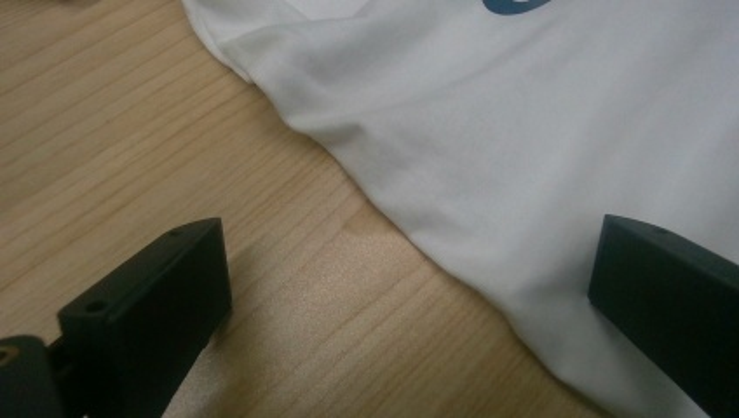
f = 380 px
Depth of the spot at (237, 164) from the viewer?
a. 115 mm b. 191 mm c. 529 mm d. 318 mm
a.

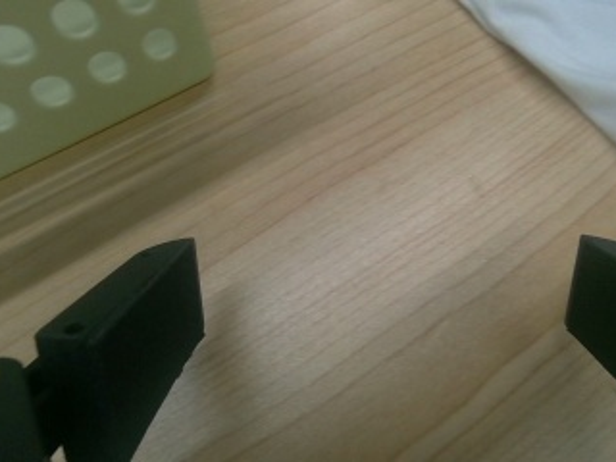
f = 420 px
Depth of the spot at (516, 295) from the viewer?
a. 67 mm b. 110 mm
b.

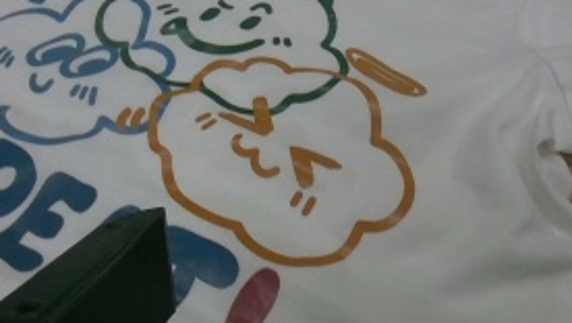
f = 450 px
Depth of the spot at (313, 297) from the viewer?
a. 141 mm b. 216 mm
a.

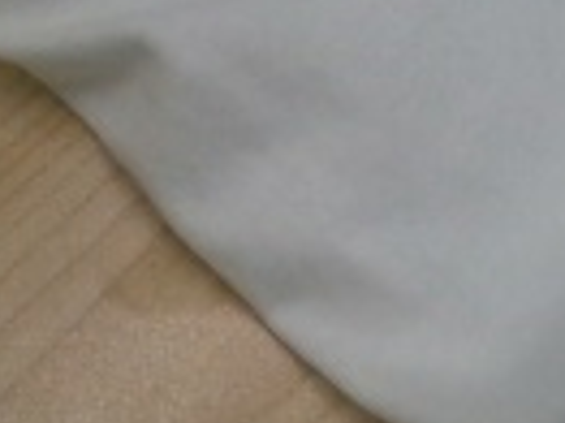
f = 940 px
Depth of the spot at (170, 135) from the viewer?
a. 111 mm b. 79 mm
a.

